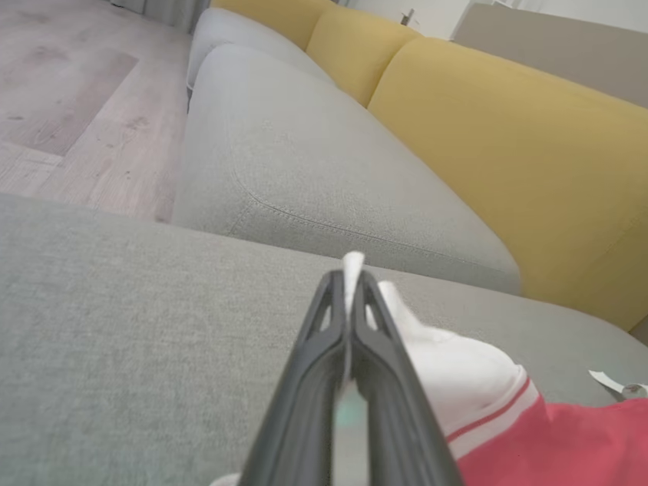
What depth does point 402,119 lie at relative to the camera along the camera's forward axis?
4.060ft

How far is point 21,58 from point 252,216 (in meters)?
1.410

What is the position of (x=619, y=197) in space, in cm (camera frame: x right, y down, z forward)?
(49.4, -7.6, 59.1)

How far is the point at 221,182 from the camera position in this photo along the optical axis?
0.487m

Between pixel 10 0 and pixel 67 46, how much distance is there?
56.9cm

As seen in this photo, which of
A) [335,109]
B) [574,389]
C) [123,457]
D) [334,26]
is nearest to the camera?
[123,457]

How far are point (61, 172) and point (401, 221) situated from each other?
0.800 meters

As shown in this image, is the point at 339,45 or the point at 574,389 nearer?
the point at 574,389

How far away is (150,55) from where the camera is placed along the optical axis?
2.016 metres

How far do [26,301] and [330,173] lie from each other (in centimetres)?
42.6

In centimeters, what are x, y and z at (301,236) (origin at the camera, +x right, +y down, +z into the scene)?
(-2.7, -0.8, 45.7)

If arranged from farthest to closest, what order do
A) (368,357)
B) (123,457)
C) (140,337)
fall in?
(140,337) → (123,457) → (368,357)

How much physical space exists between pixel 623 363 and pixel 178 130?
137.9 centimetres

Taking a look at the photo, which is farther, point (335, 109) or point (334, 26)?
point (334, 26)

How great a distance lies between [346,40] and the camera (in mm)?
1833

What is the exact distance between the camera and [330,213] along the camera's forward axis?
1.585 feet

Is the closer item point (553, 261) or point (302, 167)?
point (302, 167)

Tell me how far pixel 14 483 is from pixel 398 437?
122 millimetres

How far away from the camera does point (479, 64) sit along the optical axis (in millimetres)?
1016

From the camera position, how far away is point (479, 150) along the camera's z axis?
0.894 metres

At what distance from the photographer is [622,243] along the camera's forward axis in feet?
1.949

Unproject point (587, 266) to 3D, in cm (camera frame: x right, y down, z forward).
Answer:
(46.3, 4.0, 62.6)

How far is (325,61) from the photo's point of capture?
80.09 inches
